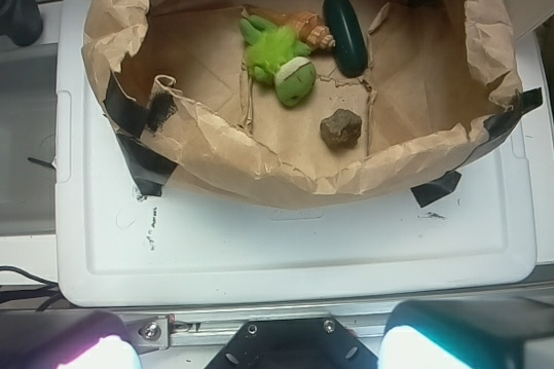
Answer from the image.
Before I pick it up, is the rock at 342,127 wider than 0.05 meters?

No

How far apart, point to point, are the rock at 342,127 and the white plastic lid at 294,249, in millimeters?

~107 millimeters

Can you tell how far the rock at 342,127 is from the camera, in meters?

Close to 0.270 meters.

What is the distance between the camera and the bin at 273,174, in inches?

That's 6.0 inches.

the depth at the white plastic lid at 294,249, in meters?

Depth: 0.290 meters.

